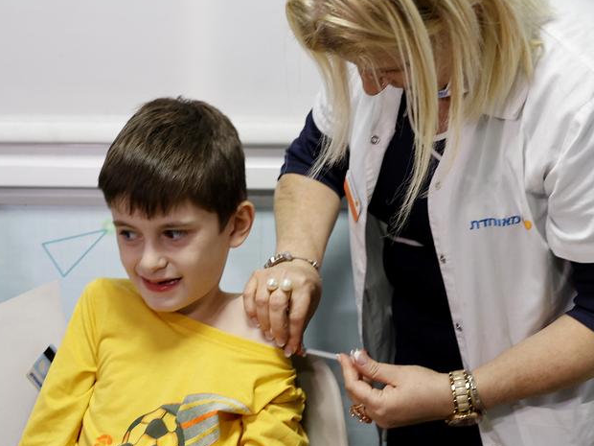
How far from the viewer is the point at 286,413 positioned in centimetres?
104

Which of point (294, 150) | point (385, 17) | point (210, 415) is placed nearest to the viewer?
point (385, 17)

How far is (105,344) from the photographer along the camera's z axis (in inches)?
43.5

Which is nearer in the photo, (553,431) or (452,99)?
(452,99)

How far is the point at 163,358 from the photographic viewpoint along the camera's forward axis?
1.08m

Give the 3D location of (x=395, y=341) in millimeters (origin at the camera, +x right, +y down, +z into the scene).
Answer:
(195, 236, 1374)

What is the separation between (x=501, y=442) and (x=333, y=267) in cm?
52

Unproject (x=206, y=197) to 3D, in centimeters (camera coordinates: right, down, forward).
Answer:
(-13, -4, 103)

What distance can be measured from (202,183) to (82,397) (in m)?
0.40

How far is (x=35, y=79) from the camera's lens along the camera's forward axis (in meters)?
1.45

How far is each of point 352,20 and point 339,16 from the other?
0.02 meters

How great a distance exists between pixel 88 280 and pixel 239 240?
0.57m

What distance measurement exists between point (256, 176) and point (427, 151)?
1.86 ft

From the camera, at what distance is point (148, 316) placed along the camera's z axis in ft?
3.65

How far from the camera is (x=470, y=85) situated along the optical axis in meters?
0.91

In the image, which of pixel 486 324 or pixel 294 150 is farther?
pixel 294 150

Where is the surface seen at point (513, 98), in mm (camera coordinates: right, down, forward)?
(294, -169, 941)

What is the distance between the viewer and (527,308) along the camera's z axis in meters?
1.03

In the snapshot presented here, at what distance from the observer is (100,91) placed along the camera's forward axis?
1449 millimetres

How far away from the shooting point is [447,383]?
1.02 metres

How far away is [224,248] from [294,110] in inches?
18.2

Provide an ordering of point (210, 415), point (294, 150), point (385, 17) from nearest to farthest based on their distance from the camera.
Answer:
point (385, 17) < point (210, 415) < point (294, 150)

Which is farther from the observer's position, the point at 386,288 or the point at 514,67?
the point at 386,288
